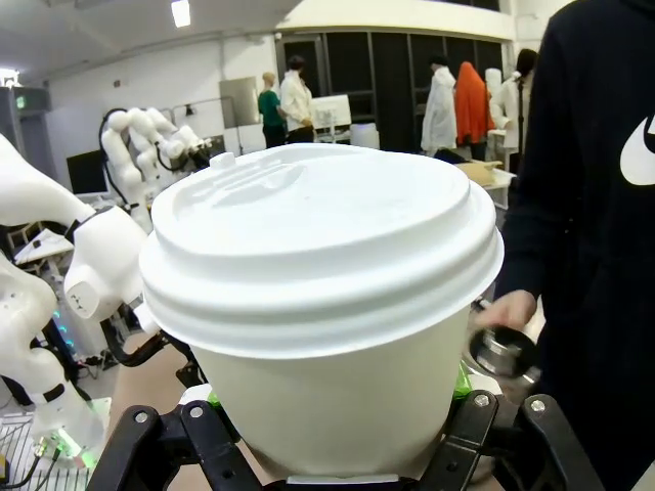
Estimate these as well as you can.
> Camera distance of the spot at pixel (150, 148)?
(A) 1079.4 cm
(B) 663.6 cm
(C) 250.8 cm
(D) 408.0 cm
(C)
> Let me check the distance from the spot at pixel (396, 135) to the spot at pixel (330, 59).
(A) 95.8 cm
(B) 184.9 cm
(B)
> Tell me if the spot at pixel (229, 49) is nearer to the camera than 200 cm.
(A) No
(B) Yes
(A)
